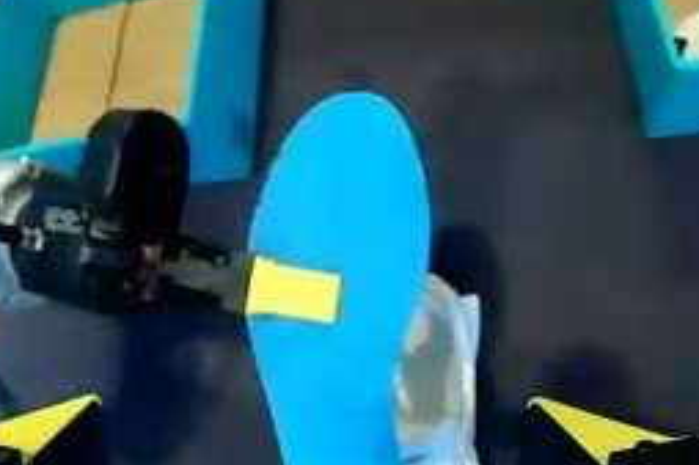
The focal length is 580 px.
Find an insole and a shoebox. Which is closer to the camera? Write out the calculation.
Insole: pixel (342, 210), depth: about 27.8 cm
Shoebox: pixel (141, 15), depth: about 75.3 cm
Comparison: 27.8 < 75.3
Closer: insole
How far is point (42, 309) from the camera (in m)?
0.668
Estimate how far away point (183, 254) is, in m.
0.273
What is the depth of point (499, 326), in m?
0.497
